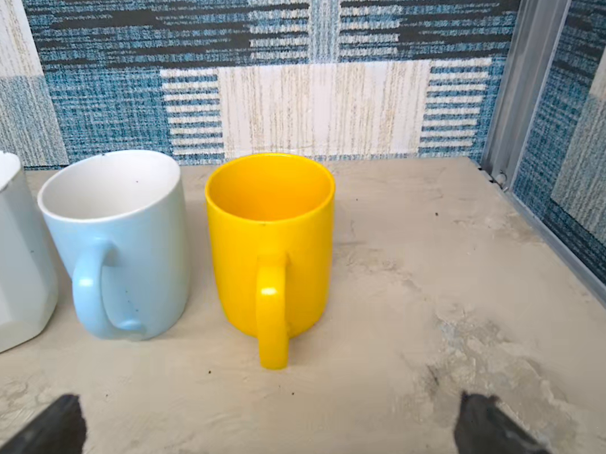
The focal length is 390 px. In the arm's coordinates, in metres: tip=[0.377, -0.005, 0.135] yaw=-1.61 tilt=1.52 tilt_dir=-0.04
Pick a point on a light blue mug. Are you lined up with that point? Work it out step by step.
Light blue mug: pixel (122, 250)
Spot straight below the gripper: below the picture
Gap right in the picture ≈ -0.083 m
Gap up in the picture ≈ 0.117 m
Picture right, in the arm's axes = (cos(yaw), sin(yaw)) = (cos(-1.61), sin(-1.61)) = (-0.039, -0.999)
Picture up, in the arm's axes = (-sin(yaw), cos(yaw)) = (0.999, -0.039)
Move = gap right × picture right + gap up × picture up = -0.083 × (-0.039, -0.999) + 0.117 × (0.999, -0.039) = (0.120, 0.078) m
New position = tip + move = (0.377, -0.005) + (0.120, 0.078) = (0.497, 0.073) m
Length of the move = √(0.120² + 0.078²) = 0.143 m
Lined up (within 0.02 m)? 0.143 ≥ 0.02, so no
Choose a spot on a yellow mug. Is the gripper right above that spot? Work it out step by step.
Yellow mug: pixel (269, 250)
Spot straight below the gripper: below the picture
Gap right in the picture ≈ -0.001 m
Gap up in the picture ≈ 0.115 m
Picture right, in the arm's axes = (cos(yaw), sin(yaw)) = (cos(-1.61), sin(-1.61)) = (-0.039, -0.999)
Picture up, in the arm's axes = (-sin(yaw), cos(yaw)) = (0.999, -0.039)
Move = gap right × picture right + gap up × picture up = -0.001 × (-0.039, -0.999) + 0.115 × (0.999, -0.039) = (0.115, -0.003) m
New position = tip + move = (0.377, -0.005) + (0.115, -0.003) = (0.492, -0.008) m
Length of the move = √(0.115² + (-0.003)²) = 0.115 m
Lined up (within 0.02 m)? 0.115 ≥ 0.02, so no
